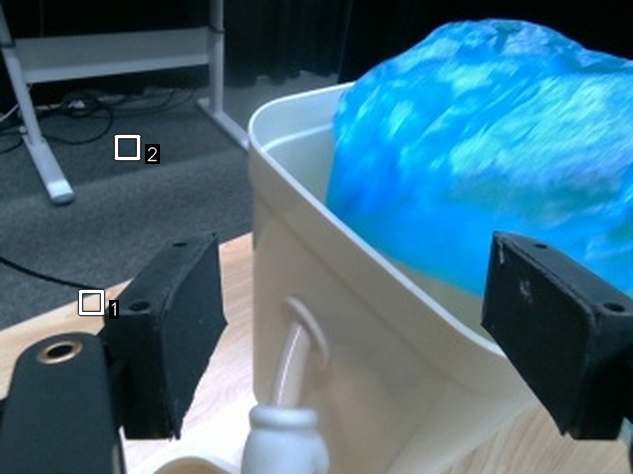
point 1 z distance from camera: 0.453 m
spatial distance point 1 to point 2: 1.436 m
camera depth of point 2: 1.724 m
